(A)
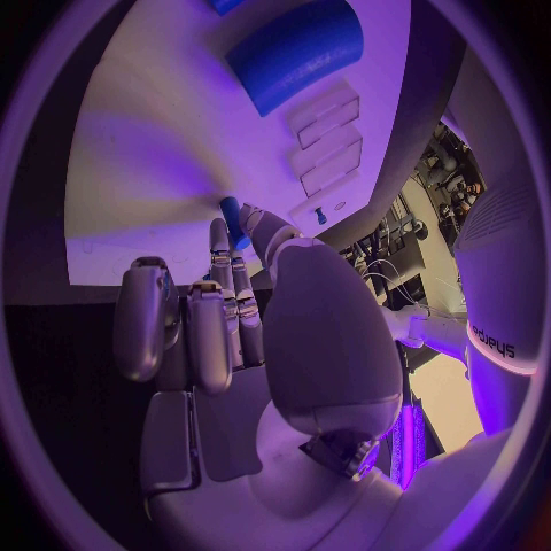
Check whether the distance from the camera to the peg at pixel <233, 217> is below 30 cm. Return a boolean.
true
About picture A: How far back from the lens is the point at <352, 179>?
18.3 cm
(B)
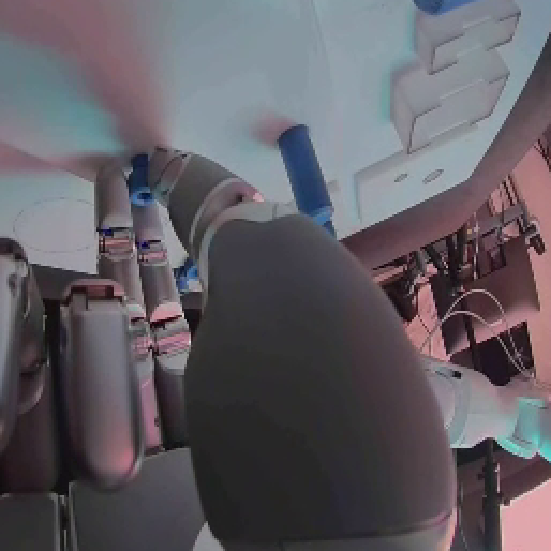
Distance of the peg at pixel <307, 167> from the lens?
12.9 cm
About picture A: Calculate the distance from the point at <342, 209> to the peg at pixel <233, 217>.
23.2 cm
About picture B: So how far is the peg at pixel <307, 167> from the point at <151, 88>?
7.2 cm
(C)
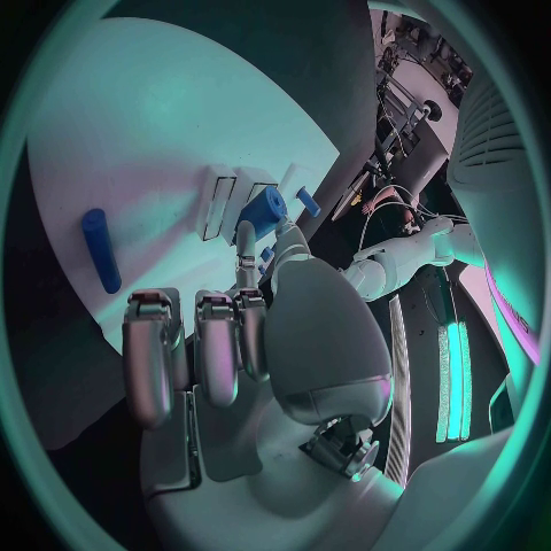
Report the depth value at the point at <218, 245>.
18.3 cm
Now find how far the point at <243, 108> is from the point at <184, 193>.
6.6 cm
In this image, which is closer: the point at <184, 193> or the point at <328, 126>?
the point at <184, 193>
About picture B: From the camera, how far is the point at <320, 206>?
12.6 cm
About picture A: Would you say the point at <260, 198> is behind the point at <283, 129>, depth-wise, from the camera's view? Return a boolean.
true
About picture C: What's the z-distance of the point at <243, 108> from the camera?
8.4 cm
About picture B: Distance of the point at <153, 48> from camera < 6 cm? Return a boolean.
false
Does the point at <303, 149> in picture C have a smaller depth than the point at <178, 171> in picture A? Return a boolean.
false
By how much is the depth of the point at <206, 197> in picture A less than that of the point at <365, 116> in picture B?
3.7 cm
